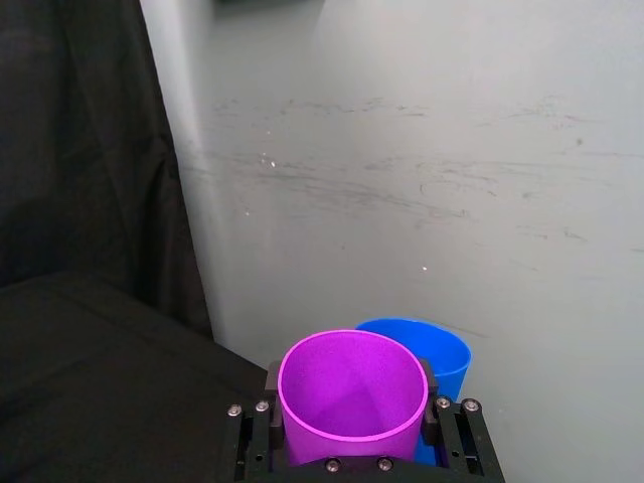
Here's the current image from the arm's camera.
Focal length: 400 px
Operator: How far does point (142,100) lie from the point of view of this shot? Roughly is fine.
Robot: 31 in
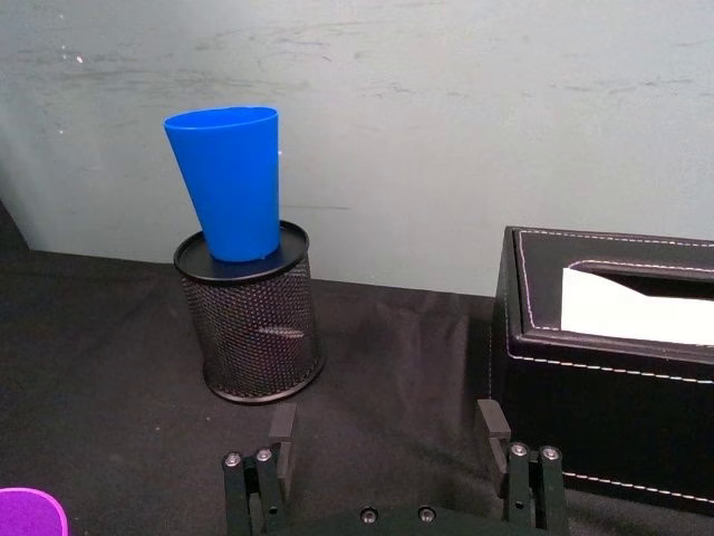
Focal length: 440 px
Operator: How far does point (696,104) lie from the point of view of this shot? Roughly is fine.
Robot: 21 in
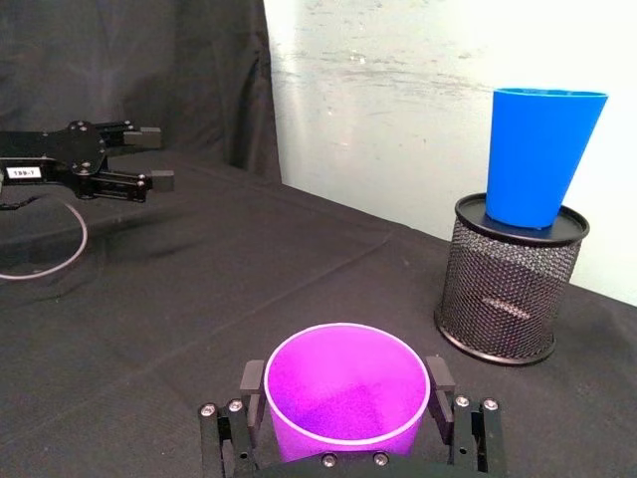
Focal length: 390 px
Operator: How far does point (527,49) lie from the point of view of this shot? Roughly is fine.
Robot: 24 in
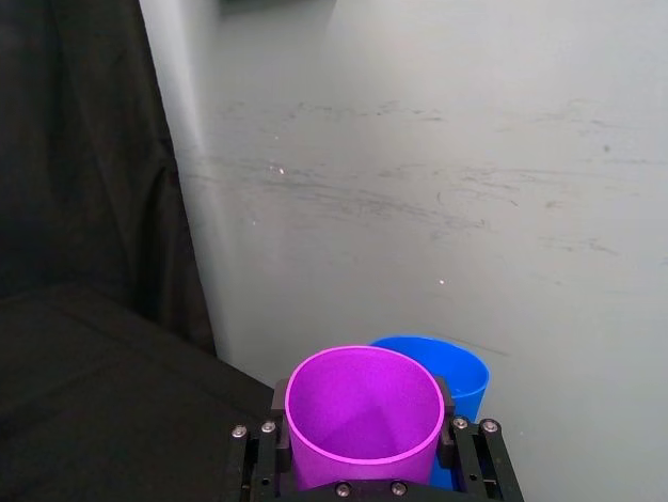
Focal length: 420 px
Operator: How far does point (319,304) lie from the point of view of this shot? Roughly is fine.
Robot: 32 in
